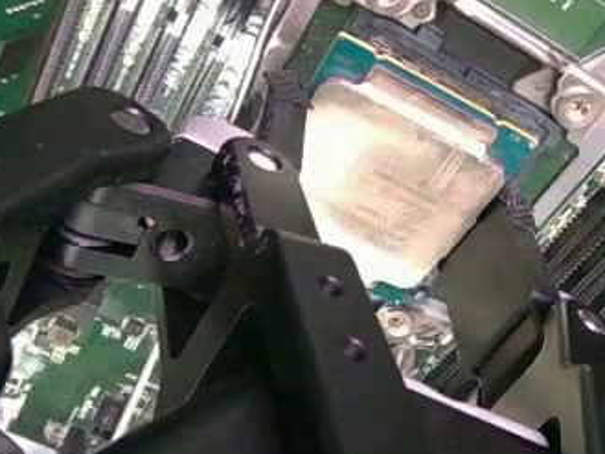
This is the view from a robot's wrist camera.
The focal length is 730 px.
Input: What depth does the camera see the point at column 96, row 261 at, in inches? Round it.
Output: 4 inches
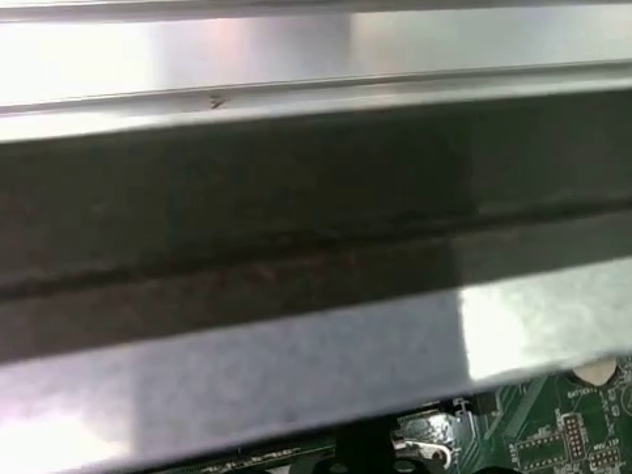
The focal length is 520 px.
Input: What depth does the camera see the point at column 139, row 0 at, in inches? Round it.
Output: 8 inches
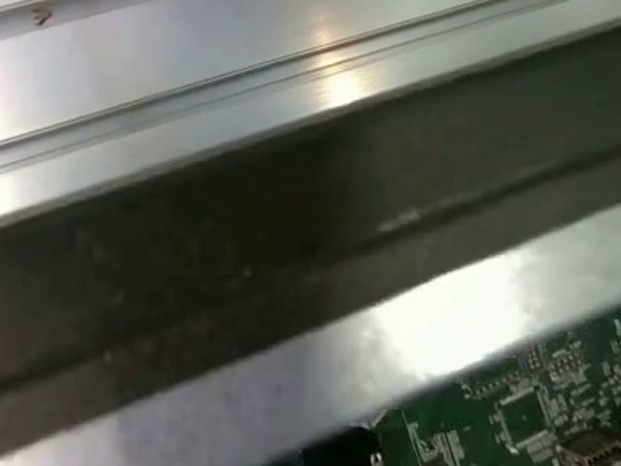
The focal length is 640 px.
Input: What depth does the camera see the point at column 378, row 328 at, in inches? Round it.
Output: 5 inches
